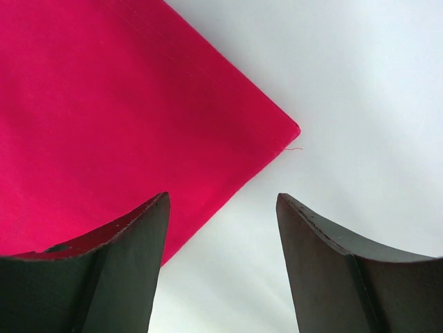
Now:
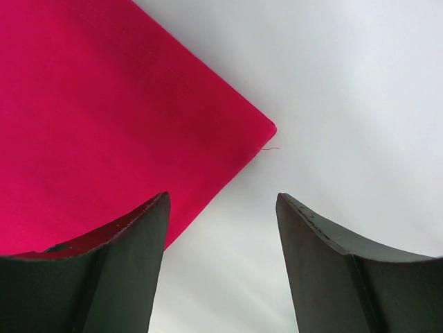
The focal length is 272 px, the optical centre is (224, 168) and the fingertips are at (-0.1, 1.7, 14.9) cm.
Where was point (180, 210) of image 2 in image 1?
[202, 204]
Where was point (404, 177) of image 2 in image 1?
[422, 180]
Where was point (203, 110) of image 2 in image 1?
[231, 110]
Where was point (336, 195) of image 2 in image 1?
[354, 196]
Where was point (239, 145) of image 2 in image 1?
[263, 144]
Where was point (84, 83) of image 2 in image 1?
[125, 83]
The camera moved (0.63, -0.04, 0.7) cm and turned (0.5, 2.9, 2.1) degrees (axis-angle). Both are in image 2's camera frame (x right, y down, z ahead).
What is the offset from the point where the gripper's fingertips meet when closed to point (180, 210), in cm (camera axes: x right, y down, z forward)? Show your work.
Match in image 1: (202, 204)
Lens distortion: small
Without the rotation = (202, 204) rotated by (-0.5, -2.9, -2.1) degrees = (189, 208)
Shift in x = 189 − 180 = 9 px, too small to triangulate
Depth by eye ≈ 19.1 cm
Right of the camera = (x − centre x) × depth / focal length = (180 − 224) × 19.1 / 272 = -3.1 cm
Down from the camera = (y − centre y) × depth / focal length = (210 − 168) × 19.1 / 272 = 2.9 cm
From the fingertips = (right, down, depth) − fingertips = (-3.1, 2.9, 19.1) − (-0.1, 1.7, 14.9) = (-3.0, 1.2, 4.2) cm
Between the fingers? no
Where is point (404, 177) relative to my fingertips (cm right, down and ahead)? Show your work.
Match in image 1: (422, 180)
Lens distortion: small
Without the rotation = (422, 180) rotated by (-0.5, -2.9, -2.1) degrees = (402, 175)
Shift in x = 402 − 404 = -2 px, too small to triangulate
Depth by eye ≈ 18.2 cm
Right of the camera ≈ 12.2 cm
Down from the camera ≈ 0.6 cm
From the fingertips = (right, down, depth) − fingertips = (12.2, 0.6, 18.2) − (-0.1, 1.7, 14.9) = (12.3, -1.1, 3.3) cm
Between the fingers? no
